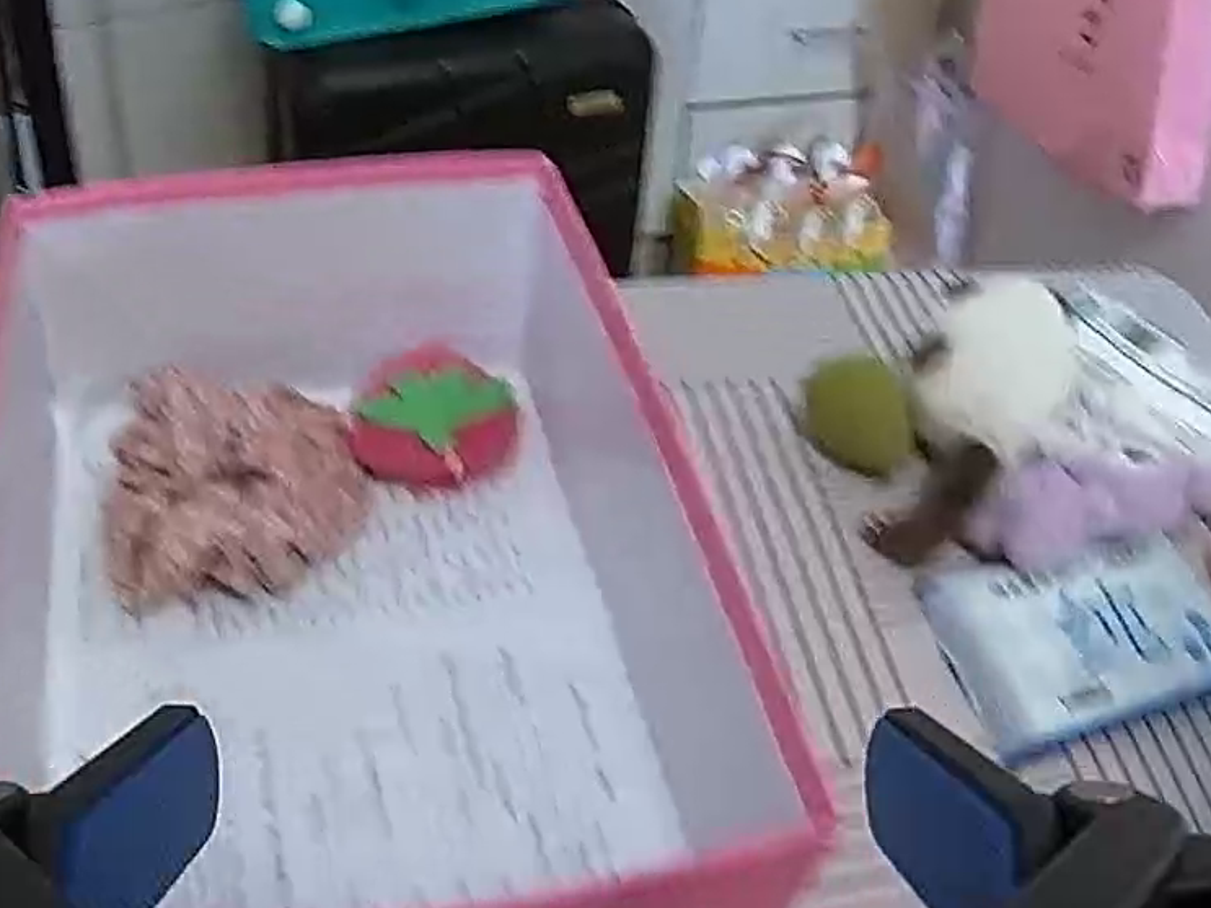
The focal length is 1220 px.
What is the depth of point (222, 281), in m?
0.45
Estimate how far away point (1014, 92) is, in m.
1.19
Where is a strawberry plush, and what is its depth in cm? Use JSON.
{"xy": [437, 419], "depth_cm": 45.2}
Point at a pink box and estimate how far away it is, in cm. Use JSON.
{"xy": [274, 273], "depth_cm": 45.6}
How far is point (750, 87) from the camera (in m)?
1.42
